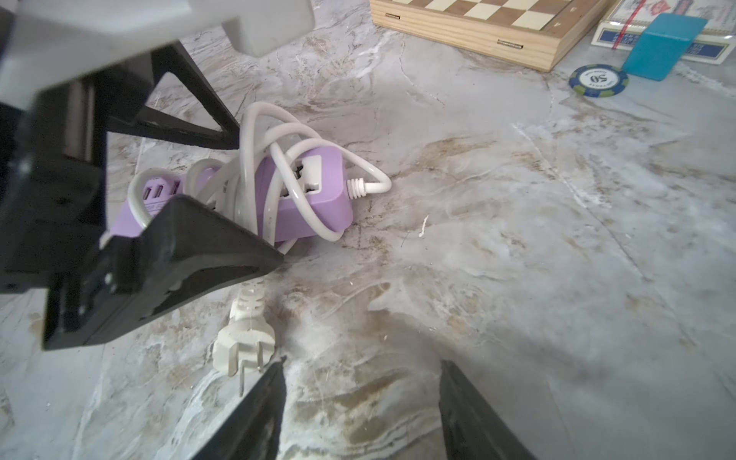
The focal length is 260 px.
[INFO] farther from lens, the white plug @ x=242, y=346 or the poker chip @ x=599, y=81: the poker chip
[INFO] the blue block @ x=661, y=48 depth estimate: 19.5 centimetres
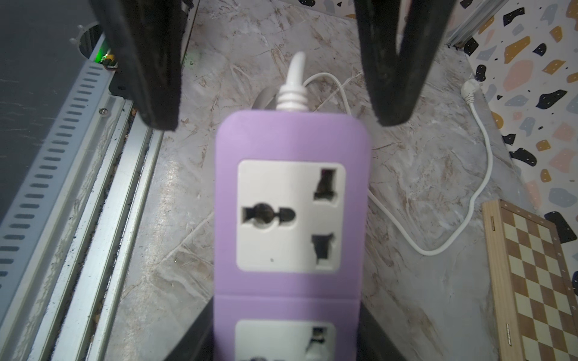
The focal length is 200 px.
[INFO] farther from lens, the spot at pixel x=317, y=236 or the spot at pixel x=138, y=335: the spot at pixel x=138, y=335
[INFO] the spot at pixel x=463, y=287 depth estimate: 31.4 centimetres
